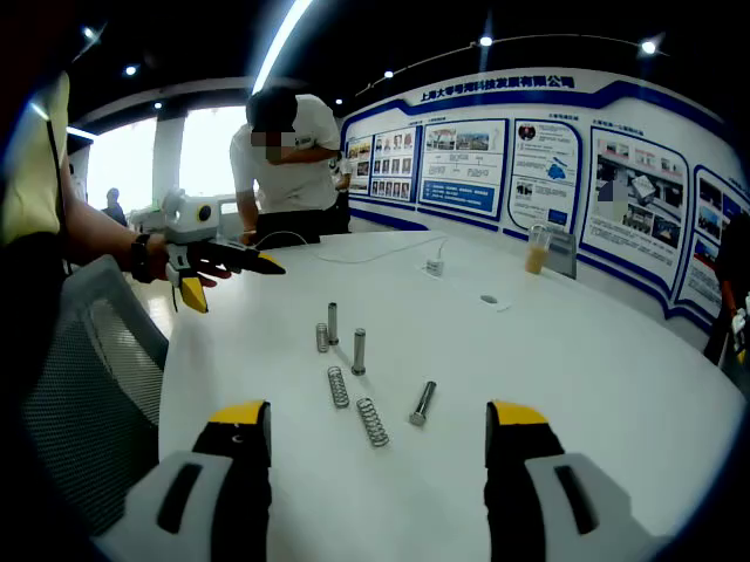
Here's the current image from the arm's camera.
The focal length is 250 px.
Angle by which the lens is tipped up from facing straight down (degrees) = 69
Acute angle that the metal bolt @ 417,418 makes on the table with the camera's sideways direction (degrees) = 61
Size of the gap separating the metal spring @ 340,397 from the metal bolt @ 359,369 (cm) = 1.6
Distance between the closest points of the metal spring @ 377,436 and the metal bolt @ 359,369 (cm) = 4.4
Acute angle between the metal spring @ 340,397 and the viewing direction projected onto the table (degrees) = 19
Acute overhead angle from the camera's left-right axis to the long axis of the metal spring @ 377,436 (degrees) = 71
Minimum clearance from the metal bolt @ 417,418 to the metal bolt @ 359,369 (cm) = 7.2
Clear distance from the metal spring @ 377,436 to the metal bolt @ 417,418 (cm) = 2.7
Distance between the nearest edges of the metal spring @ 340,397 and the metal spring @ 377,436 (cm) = 1.0
